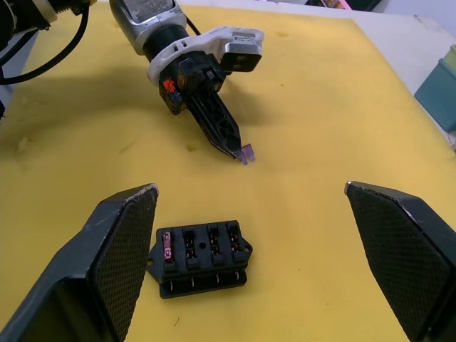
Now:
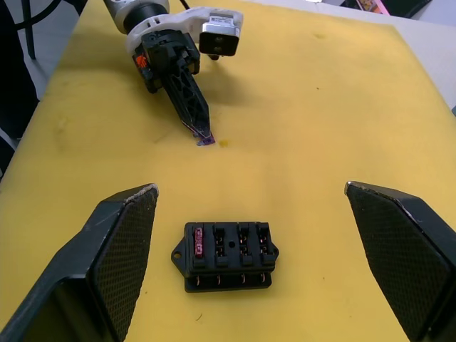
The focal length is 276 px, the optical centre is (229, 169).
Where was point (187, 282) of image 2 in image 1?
[161, 288]
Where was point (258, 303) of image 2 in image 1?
[235, 302]
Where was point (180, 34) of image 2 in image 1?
moved
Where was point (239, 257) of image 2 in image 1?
[210, 257]
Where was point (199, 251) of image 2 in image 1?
[168, 255]
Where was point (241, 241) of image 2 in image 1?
[212, 241]
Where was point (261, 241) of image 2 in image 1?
[232, 239]
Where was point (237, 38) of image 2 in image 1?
moved
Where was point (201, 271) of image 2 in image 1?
[173, 276]
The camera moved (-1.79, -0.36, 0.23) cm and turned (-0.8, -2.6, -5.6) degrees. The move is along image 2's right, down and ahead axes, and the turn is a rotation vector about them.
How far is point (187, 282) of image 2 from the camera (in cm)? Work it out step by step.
Match in image 1: (161, 288)
Lens distortion: small
Corrected for the turn = (161, 288) rotated by (0.8, 2.6, 5.6) degrees = (164, 276)
Disparity in x = 164 − 187 = -23 px
Pixels from centre = 164 − 229 = -65 px
Depth = (focal length × move right − pixels from centre × move ahead) / disparity = (276 × (-1.79) − (-65) × 0.23) / (-23) = (-494.04 − (-14.95)) / (-23) = -479.09 / (-23) = 20.8 cm
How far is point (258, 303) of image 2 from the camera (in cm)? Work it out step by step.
Match in image 1: (235, 302)
Lens distortion: small
Corrected for the turn = (235, 302) rotated by (0.8, 2.6, 5.6) degrees = (235, 298)
Disparity in x = 235 − 258 = -23 px
Pixels from centre = 235 − 229 = 6 px
Depth = (focal length × move right − pixels from centre × move ahead) / disparity = (276 × (-1.79) − 6 × 0.23) / (-23) = (-494.04 − 1.38) / (-23) = -495.42 / (-23) = 21.5 cm
